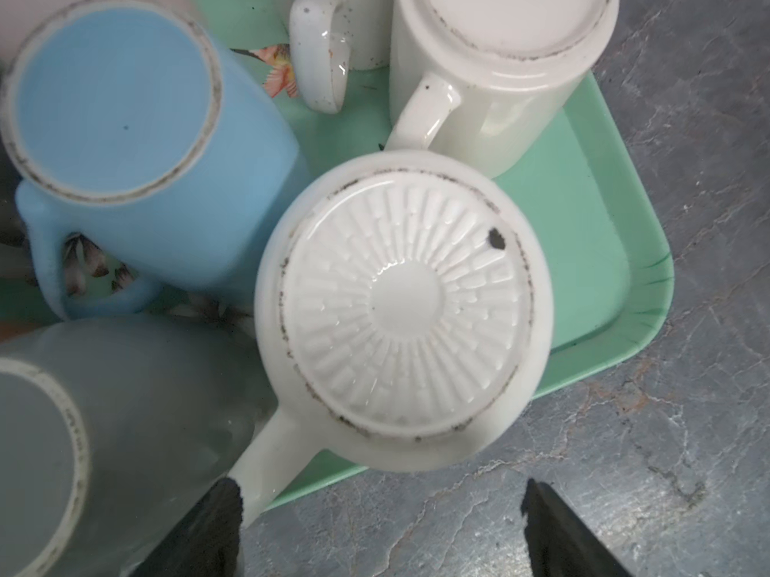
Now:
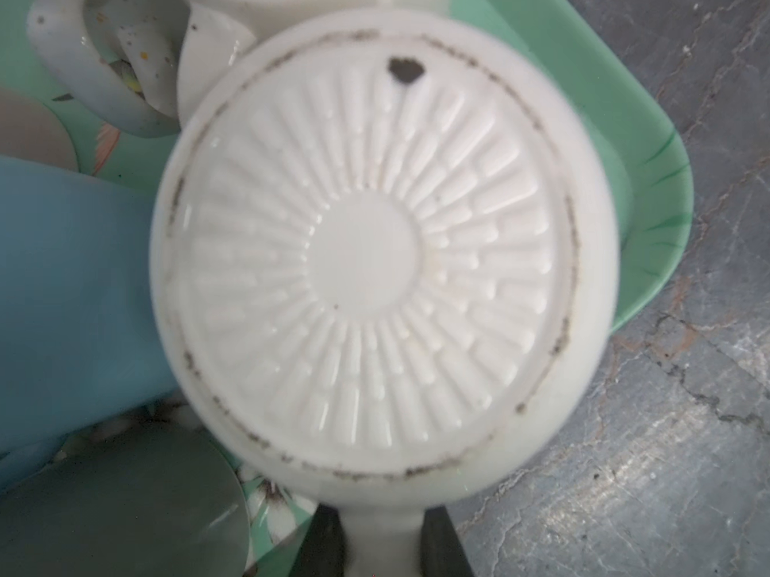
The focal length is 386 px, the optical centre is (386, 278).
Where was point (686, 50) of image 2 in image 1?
[685, 208]
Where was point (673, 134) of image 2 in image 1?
[668, 255]
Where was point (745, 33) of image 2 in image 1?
[723, 213]
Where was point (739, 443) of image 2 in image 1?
[656, 490]
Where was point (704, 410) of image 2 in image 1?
[639, 458]
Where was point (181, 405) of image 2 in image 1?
[249, 316]
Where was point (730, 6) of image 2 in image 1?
[718, 192]
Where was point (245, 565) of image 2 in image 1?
hidden
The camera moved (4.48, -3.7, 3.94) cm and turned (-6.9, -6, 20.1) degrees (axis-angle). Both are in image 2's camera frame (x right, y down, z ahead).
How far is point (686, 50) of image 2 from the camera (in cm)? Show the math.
Match in image 1: (685, 208)
Lens distortion: small, but non-square pixels can throw off triangulation
Estimated depth ≈ 14.8 cm
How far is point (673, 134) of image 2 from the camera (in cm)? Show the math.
Match in image 1: (668, 255)
Lens distortion: small, but non-square pixels can throw off triangulation
Estimated depth ≈ 12.9 cm
